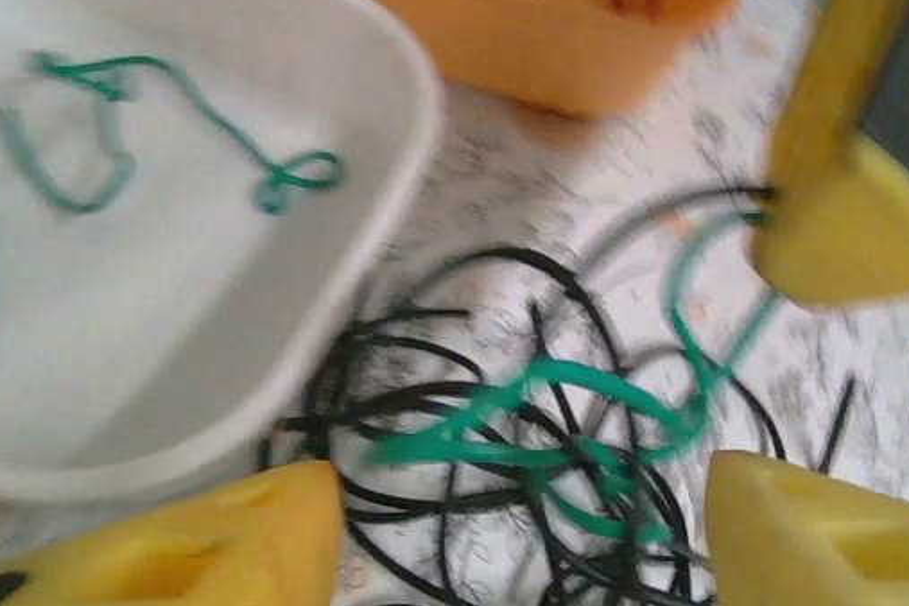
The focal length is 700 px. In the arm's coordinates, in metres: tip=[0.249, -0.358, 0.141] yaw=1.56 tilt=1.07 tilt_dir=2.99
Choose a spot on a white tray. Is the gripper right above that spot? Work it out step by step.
White tray: pixel (196, 397)
Spot straight below the gripper: (416, 603)
Offset right in the image ≈ -0.070 m
Offset up in the image ≈ 0.053 m
Image right, in the arm's axes = (cos(yaw), sin(yaw)) = (cos(1.56), sin(1.56)) = (0.011, 1.000)
Image up, in the arm's axes = (-sin(yaw), cos(yaw)) = (-1.000, 0.011)
Move = offset right × image right + offset up × image up = -0.070 × (0.011, 1.000) + 0.053 × (-1.000, 0.011) = (-0.054, -0.069) m
Target = tip + move = (0.249, -0.358) + (-0.054, -0.069) = (0.195, -0.427) m
Distance to move = √((-0.054)² + (-0.069)²) = 0.088 m
Lined up (within 0.02 m)? 0.088 ≥ 0.02, so no
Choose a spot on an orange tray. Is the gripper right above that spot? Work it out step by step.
Orange tray: pixel (610, 36)
Spot straight below the gripper: (416, 603)
Offset right in the image ≈ 0.050 m
Offset up in the image ≈ 0.174 m
Image right, in the arm's axes = (cos(yaw), sin(yaw)) = (cos(1.56), sin(1.56)) = (0.011, 1.000)
Image up, in the arm's axes = (-sin(yaw), cos(yaw)) = (-1.000, 0.011)
Move = offset right × image right + offset up × image up = 0.050 × (0.011, 1.000) + 0.174 × (-1.000, 0.011) = (-0.173, 0.052) m
Target = tip + move = (0.249, -0.358) + (-0.173, 0.052) = (0.076, -0.306) m
Distance to move = √((-0.173)² + 0.052²) = 0.181 m
Lined up (within 0.02 m)? 0.181 ≥ 0.02, so no
